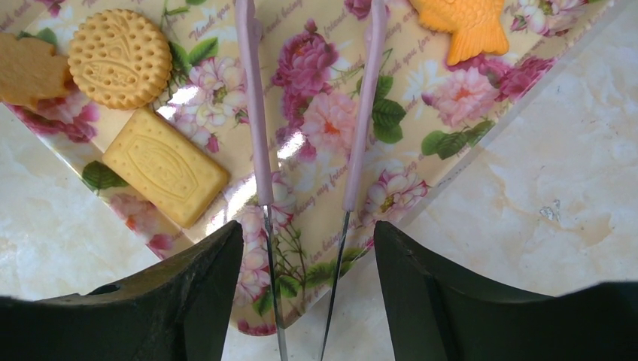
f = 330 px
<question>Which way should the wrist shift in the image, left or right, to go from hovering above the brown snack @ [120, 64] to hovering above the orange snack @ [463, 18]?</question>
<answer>Right</answer>
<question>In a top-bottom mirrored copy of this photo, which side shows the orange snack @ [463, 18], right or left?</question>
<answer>Right</answer>
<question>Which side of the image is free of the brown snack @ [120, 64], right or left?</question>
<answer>Right</answer>
